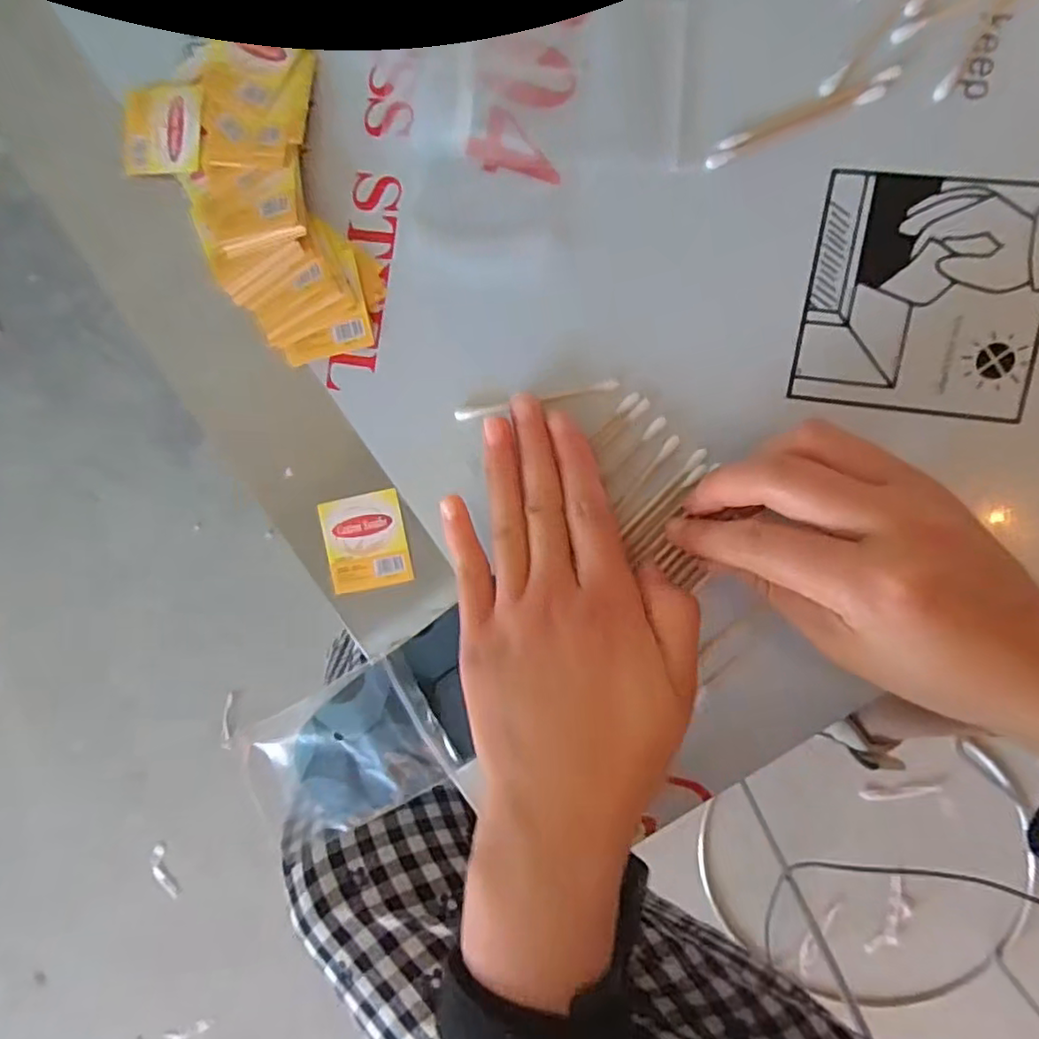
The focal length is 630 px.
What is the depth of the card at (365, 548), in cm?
29.1
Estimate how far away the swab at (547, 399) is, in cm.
26.7
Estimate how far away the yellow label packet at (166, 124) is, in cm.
28.9
